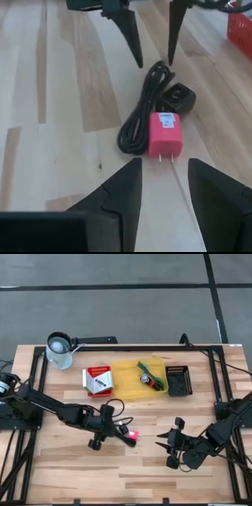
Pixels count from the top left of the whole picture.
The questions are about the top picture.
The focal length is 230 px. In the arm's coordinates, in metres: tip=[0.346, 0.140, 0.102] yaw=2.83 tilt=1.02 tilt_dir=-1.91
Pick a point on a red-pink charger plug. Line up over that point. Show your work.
Red-pink charger plug: pixel (165, 134)
Spot straight below the gripper: (151, 230)
Offset right in the picture ≈ 0.014 m
Offset up in the picture ≈ 0.082 m
Picture right, in the arm's axes = (cos(yaw), sin(yaw)) = (cos(2.83), sin(2.83)) = (-0.952, 0.307)
Picture up, in the arm's axes = (-sin(yaw), cos(yaw)) = (-0.307, -0.952)
Move = offset right × picture right + offset up × picture up = 0.014 × (-0.952, 0.307) + 0.082 × (-0.307, -0.952) = (-0.039, -0.074) m
New position = tip + move = (0.346, 0.140) + (-0.039, -0.074) = (0.307, 0.066) m
Distance to move = √((-0.039)² + (-0.074)²) = 0.084 m
Already lined up (within 0.02 m)? 0.084 ≥ 0.02, so no
